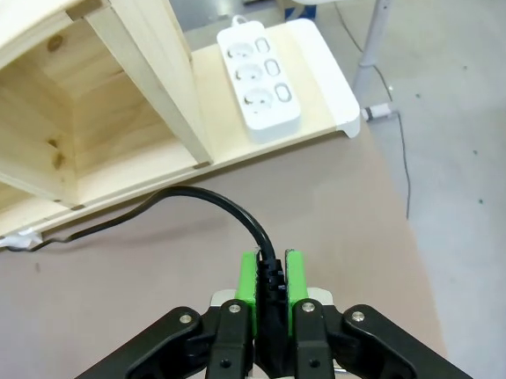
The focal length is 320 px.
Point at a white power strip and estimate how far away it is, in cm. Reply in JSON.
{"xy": [267, 98], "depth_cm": 38.0}
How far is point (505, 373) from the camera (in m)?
1.028
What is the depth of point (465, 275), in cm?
118.8
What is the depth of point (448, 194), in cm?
129.4
